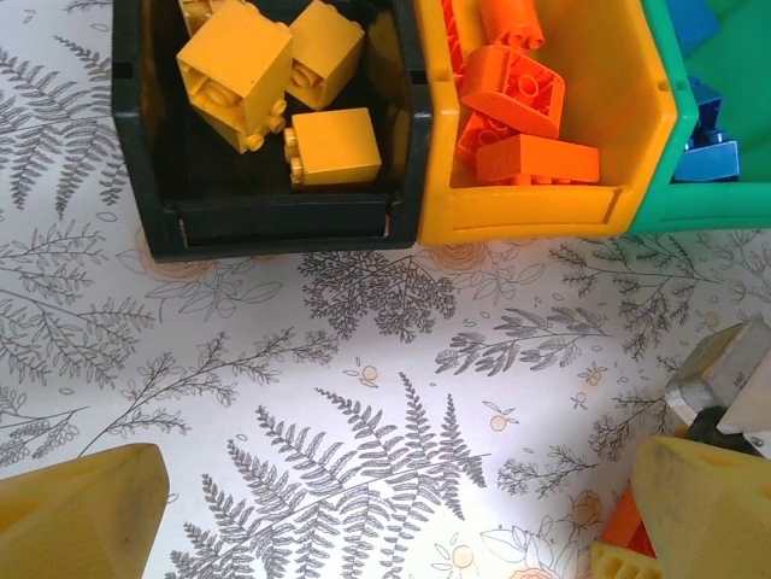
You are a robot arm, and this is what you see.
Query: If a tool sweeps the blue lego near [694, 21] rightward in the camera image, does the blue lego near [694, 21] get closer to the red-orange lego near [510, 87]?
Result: no
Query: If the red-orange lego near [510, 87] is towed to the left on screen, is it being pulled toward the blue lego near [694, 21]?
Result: no
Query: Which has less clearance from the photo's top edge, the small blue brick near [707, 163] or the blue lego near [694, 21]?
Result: the blue lego
